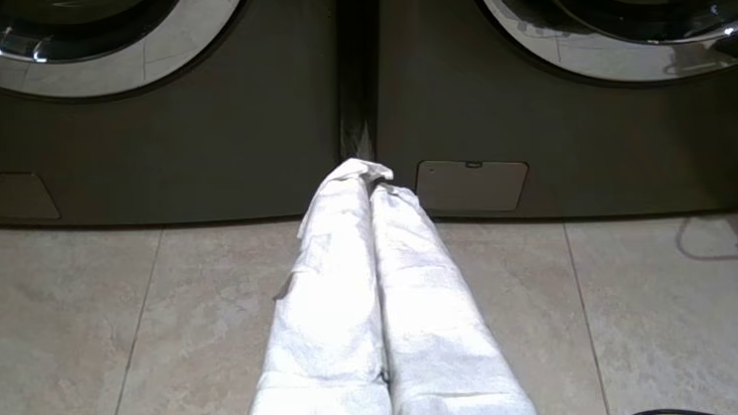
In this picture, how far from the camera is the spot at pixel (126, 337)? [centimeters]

about 98.5 centimeters

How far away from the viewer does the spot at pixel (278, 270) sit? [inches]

about 41.7 inches

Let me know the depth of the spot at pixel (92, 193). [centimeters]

about 103.5 centimeters

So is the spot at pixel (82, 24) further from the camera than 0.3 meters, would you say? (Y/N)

Y

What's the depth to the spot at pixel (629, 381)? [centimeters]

about 93.7 centimeters

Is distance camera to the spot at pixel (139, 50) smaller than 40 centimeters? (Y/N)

N

